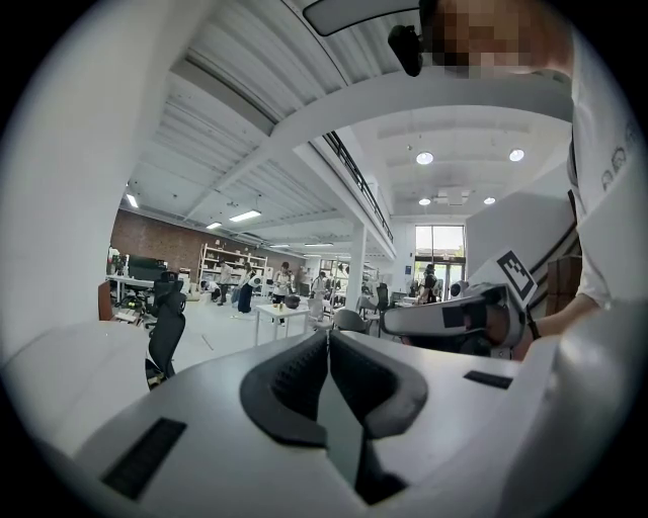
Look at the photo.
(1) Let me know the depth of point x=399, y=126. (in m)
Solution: 3.368
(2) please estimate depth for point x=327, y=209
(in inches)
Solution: 130.8
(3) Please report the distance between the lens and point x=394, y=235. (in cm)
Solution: 748.1
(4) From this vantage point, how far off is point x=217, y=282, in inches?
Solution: 178.1
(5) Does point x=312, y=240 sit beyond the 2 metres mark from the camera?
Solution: Yes
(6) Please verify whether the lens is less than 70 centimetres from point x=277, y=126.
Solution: No
